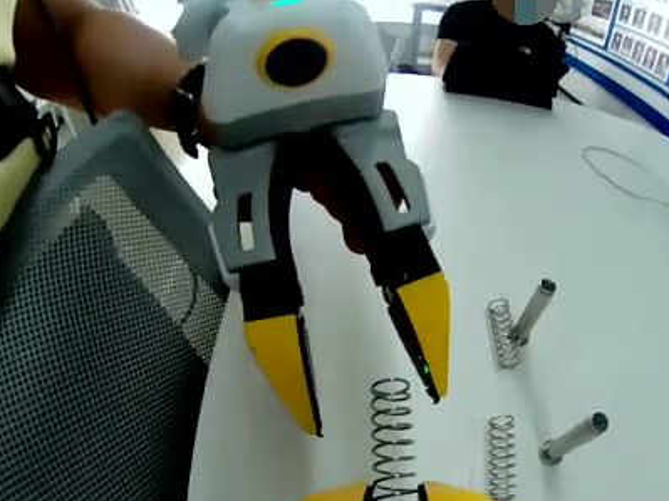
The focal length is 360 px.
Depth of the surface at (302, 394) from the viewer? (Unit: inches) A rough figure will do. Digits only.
5

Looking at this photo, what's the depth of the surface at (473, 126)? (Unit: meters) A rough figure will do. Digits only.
0.49

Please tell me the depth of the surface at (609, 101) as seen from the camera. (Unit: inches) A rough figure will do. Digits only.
96

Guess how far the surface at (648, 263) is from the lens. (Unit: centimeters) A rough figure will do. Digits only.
27

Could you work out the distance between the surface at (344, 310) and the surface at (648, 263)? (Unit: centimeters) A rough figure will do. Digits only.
33

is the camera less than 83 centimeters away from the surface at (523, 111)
Yep

